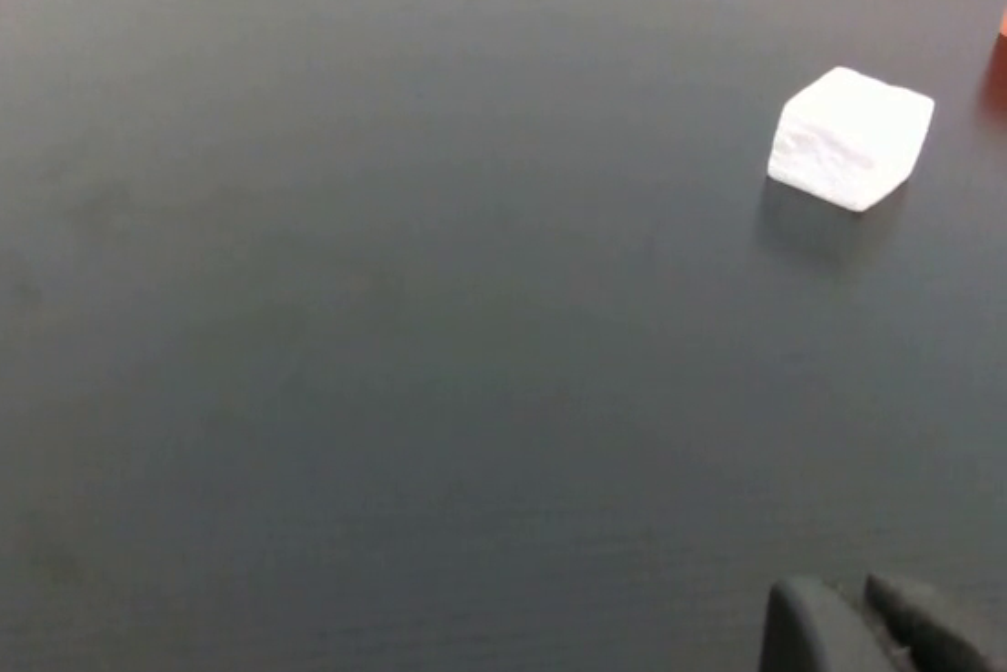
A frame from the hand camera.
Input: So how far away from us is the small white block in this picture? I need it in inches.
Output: 13.4 in.
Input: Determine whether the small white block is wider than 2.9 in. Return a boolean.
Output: False
